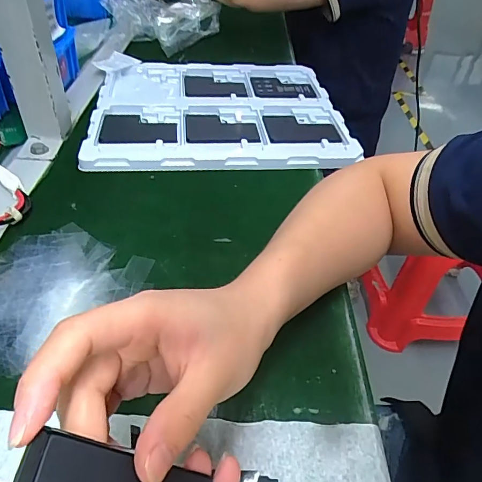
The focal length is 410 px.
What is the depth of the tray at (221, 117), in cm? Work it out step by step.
Edges: (79, 146), (362, 148)
Actual span ≈ 38.2 cm
Span in pixels = √((362 − 79)² + (148 − 146)²) = 283 px
Distance = focal length × actual span / span in pixels = 410 × 38.2 / 283 = 55.3 cm
